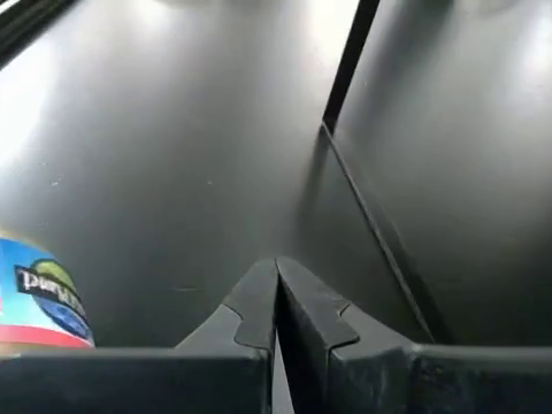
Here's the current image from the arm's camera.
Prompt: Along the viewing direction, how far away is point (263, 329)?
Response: 63 millimeters.

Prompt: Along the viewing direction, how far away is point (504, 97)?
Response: 288 millimeters.

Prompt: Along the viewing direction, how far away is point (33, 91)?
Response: 224 millimeters.

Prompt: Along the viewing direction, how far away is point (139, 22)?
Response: 290 millimeters.

